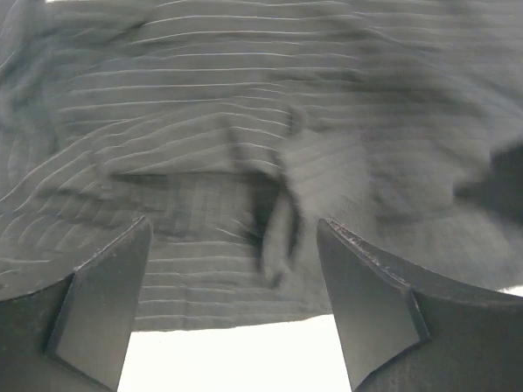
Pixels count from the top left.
**How much more forward travel do the fingers need to be level with the pinstriped cloth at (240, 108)?
a: 7 cm
b: 13 cm**
b

**Is the closest approach of the TCP's axis to the pinstriped cloth within 2.1 cm?
a: No
b: Yes**
a

